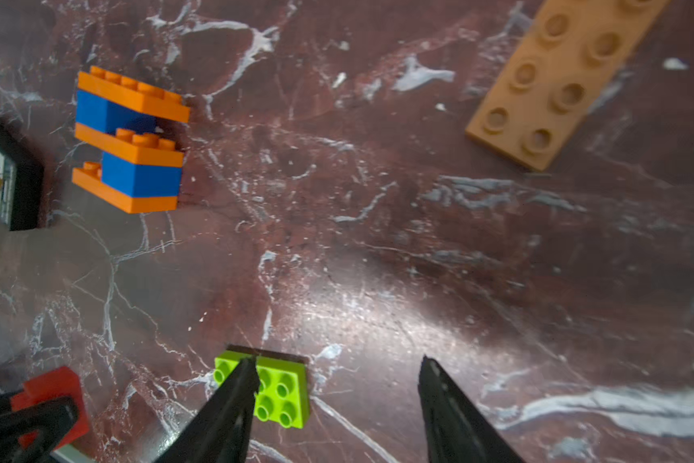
To get my fingers lined up with the lime-green brick @ x=281, y=394, which way and how far do I move sideways?

Left by 3.2 cm

How much does the wrist need to advance for the fingertips to be even with the lime-green brick @ x=281, y=394?

Roughly 3.5 cm

Using the camera on my hand, how far up or down is the lime-green brick @ x=281, y=394 from where I point?

Down by 6.8 cm

